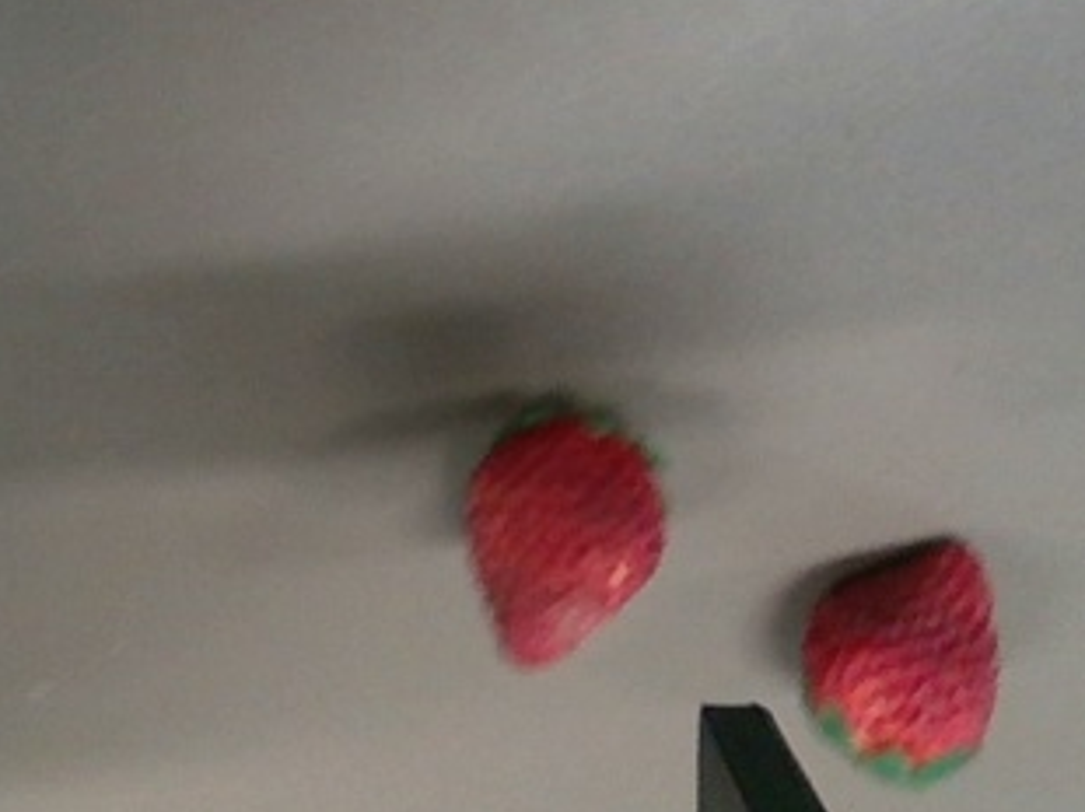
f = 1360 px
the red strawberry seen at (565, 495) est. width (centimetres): 3.3
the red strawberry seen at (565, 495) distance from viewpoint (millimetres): 197
